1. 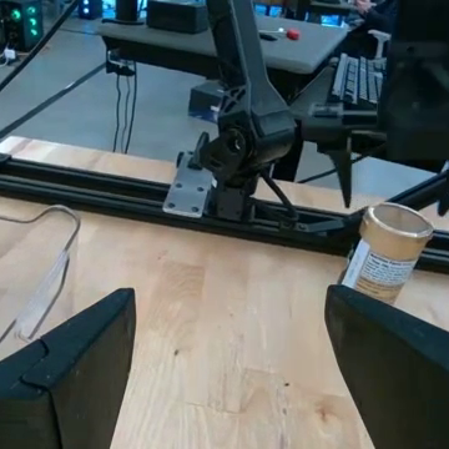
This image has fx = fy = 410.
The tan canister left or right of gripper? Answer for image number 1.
Right.
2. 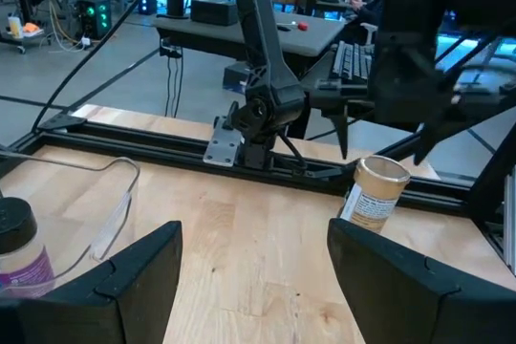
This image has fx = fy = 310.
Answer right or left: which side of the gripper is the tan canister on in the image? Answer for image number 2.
Right.
